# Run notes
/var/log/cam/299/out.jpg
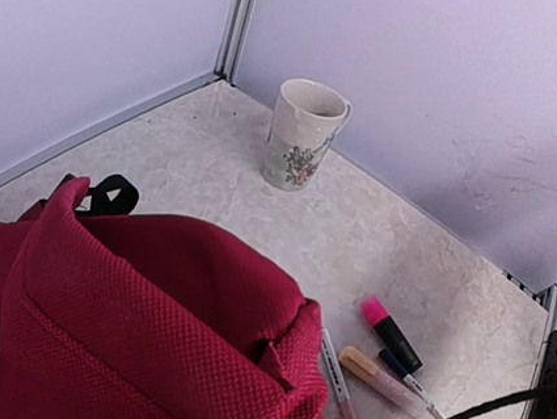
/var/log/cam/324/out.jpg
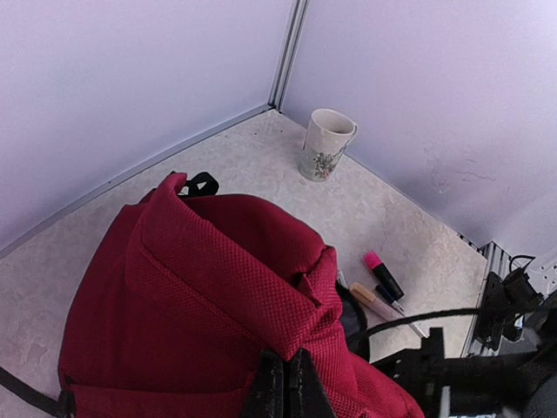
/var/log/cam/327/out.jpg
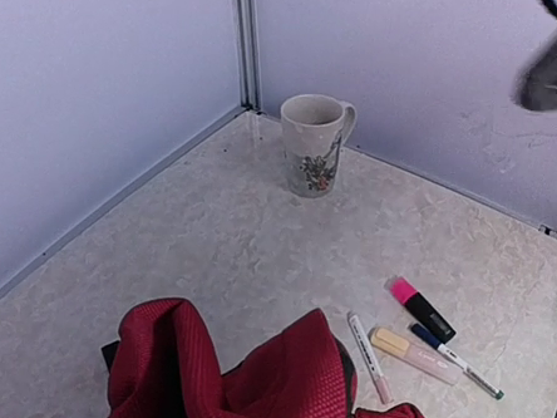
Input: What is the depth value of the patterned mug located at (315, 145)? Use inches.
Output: 24.6 in
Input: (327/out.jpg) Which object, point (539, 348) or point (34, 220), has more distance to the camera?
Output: Point (34, 220)
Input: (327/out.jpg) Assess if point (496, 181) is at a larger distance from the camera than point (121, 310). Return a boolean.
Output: True
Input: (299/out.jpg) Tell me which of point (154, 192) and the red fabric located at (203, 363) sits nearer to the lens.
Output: The red fabric located at (203, 363)
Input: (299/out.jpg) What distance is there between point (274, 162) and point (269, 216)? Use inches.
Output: 3.0 in
